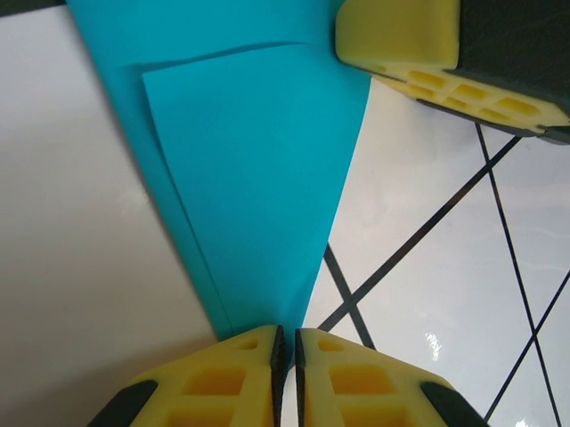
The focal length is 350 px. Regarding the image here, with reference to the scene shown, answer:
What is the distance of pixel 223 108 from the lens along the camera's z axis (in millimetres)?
85

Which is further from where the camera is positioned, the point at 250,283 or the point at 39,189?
the point at 250,283

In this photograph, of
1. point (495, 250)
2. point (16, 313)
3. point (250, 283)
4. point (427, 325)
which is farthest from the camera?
point (495, 250)

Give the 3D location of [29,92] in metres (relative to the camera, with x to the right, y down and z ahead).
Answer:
(-0.048, -0.023, 0.065)

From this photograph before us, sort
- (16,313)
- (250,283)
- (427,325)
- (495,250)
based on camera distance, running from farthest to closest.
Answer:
(495,250)
(427,325)
(250,283)
(16,313)

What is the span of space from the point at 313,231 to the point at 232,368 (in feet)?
0.14

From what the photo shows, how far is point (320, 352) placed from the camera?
2.95 inches

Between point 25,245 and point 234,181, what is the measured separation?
0.04 metres

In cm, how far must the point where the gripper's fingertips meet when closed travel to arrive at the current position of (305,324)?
1.0

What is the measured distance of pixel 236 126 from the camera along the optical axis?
87mm

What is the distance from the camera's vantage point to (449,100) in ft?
0.36

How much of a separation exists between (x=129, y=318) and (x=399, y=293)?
0.293ft

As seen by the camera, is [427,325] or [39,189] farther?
[427,325]

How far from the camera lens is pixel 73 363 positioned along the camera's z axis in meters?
0.07

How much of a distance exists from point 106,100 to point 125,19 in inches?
0.70

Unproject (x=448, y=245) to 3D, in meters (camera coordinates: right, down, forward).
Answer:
(0.067, 0.012, 0.142)

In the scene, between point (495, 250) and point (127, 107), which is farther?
point (495, 250)

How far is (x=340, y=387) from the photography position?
0.234 feet

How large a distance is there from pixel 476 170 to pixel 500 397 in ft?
0.36

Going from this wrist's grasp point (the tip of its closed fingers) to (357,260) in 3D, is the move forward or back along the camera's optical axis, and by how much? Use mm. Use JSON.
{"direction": "forward", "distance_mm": 20}

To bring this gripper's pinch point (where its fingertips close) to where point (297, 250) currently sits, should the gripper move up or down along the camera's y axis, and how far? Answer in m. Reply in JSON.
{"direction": "up", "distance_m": 0.025}

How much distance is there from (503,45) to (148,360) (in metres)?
0.10

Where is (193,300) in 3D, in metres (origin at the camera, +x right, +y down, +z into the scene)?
(-0.021, 0.020, 0.084)

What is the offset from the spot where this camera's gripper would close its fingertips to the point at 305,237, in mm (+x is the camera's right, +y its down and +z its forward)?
(5, -28, 5)

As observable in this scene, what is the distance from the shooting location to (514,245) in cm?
17.4

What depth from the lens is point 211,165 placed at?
8.4cm

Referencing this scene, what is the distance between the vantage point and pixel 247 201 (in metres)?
0.09
